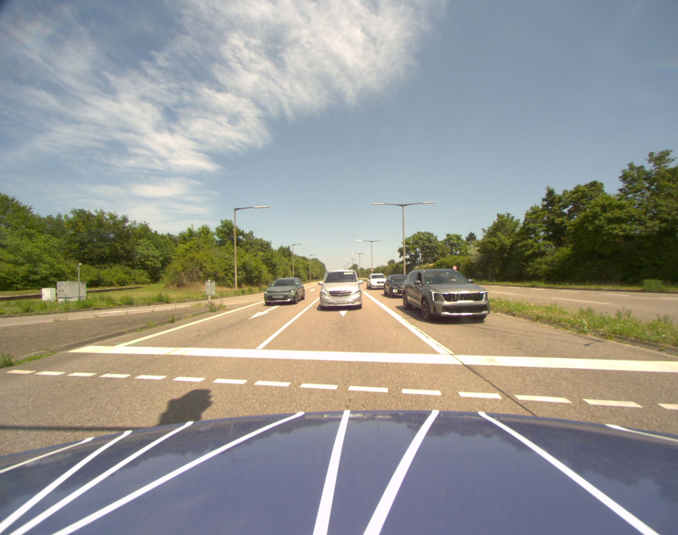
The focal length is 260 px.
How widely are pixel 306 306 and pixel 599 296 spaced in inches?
654

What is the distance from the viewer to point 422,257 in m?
74.3

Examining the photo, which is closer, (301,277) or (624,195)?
(624,195)

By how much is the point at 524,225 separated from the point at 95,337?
38.6 metres

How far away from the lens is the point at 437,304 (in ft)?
25.1

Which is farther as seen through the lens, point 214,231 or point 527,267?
point 214,231

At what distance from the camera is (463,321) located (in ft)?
27.3

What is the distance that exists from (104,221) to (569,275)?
6744 cm

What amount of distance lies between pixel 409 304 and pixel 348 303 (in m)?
2.77

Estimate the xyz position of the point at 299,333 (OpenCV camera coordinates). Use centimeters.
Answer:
(-115, 197, 769)

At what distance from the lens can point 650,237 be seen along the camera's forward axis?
1866 centimetres

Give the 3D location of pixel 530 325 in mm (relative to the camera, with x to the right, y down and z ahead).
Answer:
(5671, 1739, 7457)

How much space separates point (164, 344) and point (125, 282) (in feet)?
156

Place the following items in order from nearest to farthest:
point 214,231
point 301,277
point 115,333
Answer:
point 115,333 → point 214,231 → point 301,277

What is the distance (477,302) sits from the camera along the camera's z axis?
7474mm

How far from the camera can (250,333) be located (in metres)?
8.08

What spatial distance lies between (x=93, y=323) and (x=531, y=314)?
51.6ft

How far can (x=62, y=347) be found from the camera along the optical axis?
674 centimetres

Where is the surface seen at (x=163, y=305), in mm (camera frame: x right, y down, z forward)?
(-11884, 2661, 18123)

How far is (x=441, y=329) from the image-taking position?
744cm

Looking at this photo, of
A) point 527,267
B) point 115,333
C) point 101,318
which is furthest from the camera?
point 527,267

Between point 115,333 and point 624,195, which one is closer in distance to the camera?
point 115,333

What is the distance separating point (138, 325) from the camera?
31.2 feet
